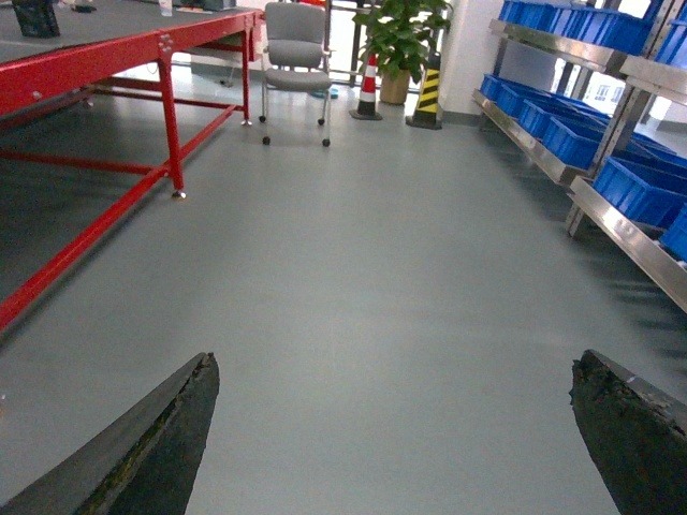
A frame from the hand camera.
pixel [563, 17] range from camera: 2.51 m
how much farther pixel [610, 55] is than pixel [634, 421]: 1.88 m
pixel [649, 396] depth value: 0.08 m
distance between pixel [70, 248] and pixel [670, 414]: 1.84 m
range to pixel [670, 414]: 0.08 m
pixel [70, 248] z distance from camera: 1.56 m
